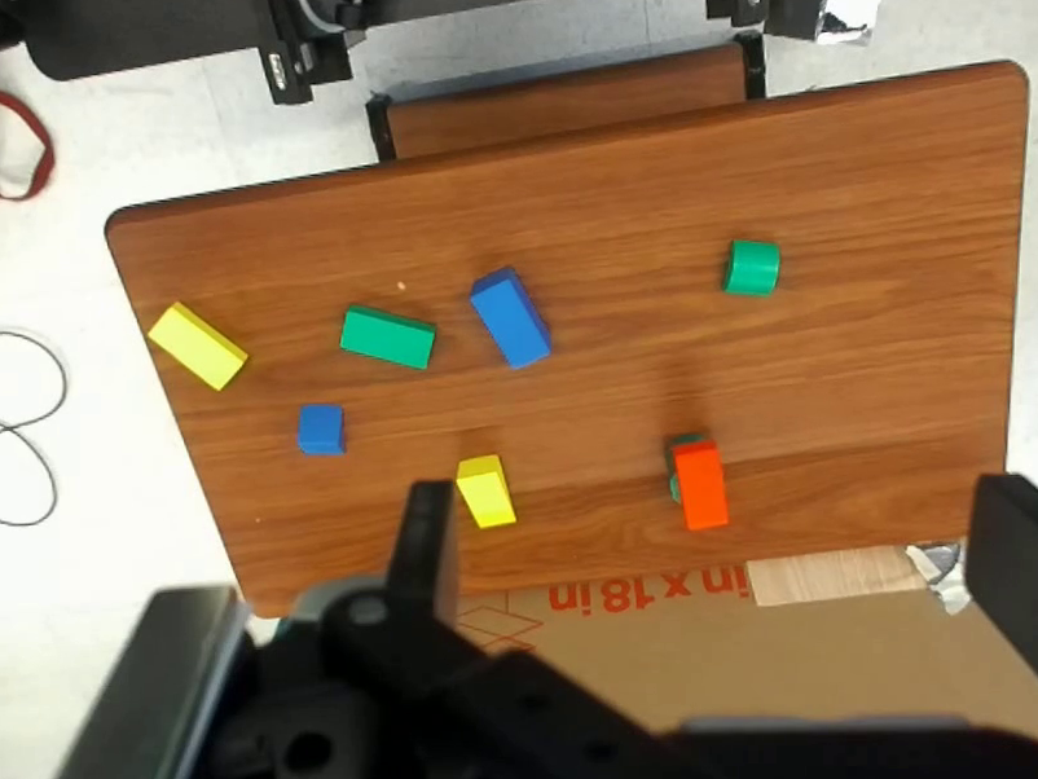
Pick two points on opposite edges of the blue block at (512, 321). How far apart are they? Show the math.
Real span ~ 6.4 cm
Endpoints: (486, 275), (535, 361)
Span in the image = sqrt((535 - 486)**2 + (361 - 275)**2) = 99 px
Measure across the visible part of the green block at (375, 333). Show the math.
Real span ~ 6.2 cm
Endpoints: (344, 325), (431, 348)
Span in the image = sqrt((431 - 344)**2 + (348 - 325)**2) = 90 px
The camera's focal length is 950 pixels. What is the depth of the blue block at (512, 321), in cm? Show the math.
Depth = focal length * real span / span in the image = 950 * 6.4 / 99 = 61.4 cm
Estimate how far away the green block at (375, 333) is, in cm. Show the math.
Depth = focal length * real span / span in the image = 950 * 6.2 / 90 = 65.4 cm
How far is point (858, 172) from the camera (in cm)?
59.8
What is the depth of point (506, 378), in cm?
67.4
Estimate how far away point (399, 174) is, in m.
0.61
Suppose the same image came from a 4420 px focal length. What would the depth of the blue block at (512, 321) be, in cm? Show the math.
Depth = focal length * real span / span in the image = 4420 * 6.4 / 99 = 285.7 cm
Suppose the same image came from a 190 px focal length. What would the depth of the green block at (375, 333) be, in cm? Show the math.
Depth = focal length * real span / span in the image = 190 * 6.2 / 90 = 13.1 cm
